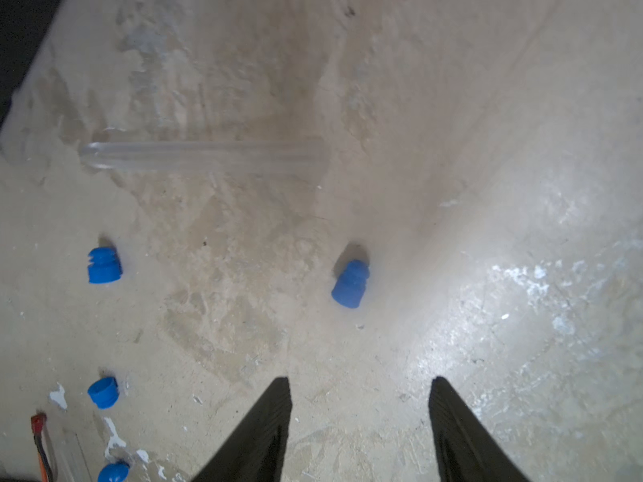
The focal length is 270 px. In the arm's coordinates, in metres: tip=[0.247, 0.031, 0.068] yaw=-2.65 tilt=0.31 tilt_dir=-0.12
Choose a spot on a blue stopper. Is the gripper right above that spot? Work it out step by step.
Blue stopper: at (347, 293)
Going straight down, the gripper lands at: (387, 306)
Error right in the picture ≈ -0.018 m
Error up in the picture ≈ 0.013 m
Picture right, in the arm's axes = (cos(yaw), sin(yaw)) = (cos(-2.65), sin(-2.65)) = (-0.882, -0.472)
Picture up, in the arm's axes = (-sin(yaw), cos(yaw)) = (0.472, -0.882)
Move = error right × picture right + error up × picture up = -0.018 × (-0.882, -0.472) + 0.013 × (0.472, -0.882) = (0.022, -0.003) m
Target = tip + move = (0.247, 0.031) + (0.022, -0.003) = (0.269, 0.028) m
Distance to move = √(0.022² + (-0.003)²) = 0.022 m
Lined up (within 0.02 m)? 0.022 ≥ 0.02, so no
